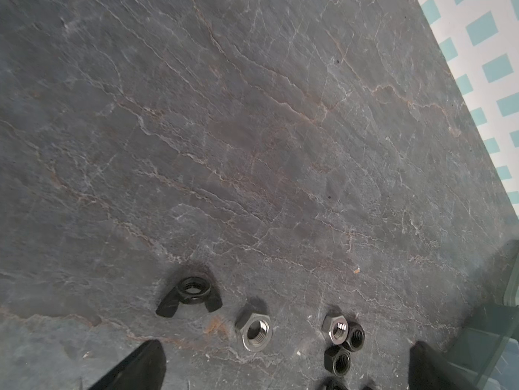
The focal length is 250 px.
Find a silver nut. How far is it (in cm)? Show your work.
Pixel: (255, 329)
Opposite edges: (248, 312), (264, 348)
Size in pixels = sqrt((264 - 248)^2 + (348 - 312)^2) = 39 px
Actual size ≈ 2.7 cm
Depth = focal length * actual size / size in pixels = 250 * 2.7 / 39 = 17.3 cm
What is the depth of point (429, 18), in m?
0.37
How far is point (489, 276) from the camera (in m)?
0.39
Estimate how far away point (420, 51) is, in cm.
33.1
